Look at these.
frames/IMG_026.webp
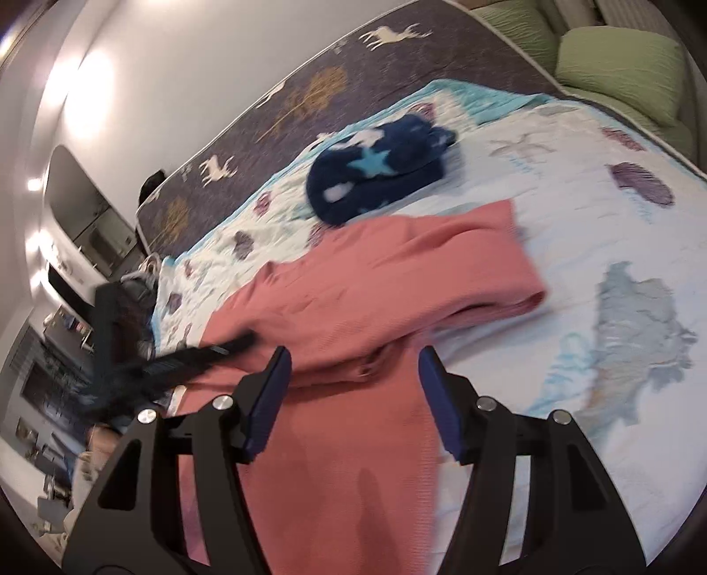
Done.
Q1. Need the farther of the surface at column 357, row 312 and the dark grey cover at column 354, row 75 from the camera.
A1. The dark grey cover at column 354, row 75

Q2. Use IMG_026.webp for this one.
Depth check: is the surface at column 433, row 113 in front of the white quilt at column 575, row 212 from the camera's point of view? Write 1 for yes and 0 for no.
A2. 0

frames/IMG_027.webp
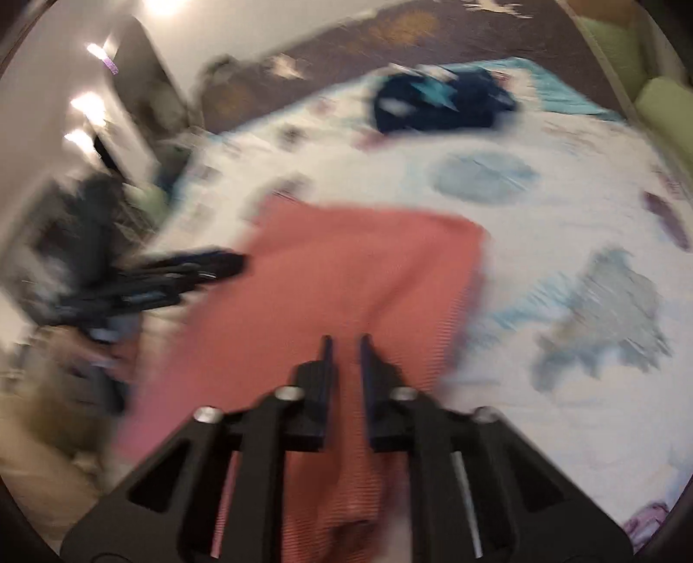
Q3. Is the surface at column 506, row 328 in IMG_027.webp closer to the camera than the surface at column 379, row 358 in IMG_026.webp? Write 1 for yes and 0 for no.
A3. 1

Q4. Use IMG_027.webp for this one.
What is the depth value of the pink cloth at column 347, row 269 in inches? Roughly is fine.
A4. About 7 in

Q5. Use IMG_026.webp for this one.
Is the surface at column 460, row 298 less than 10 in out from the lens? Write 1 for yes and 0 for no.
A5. 1

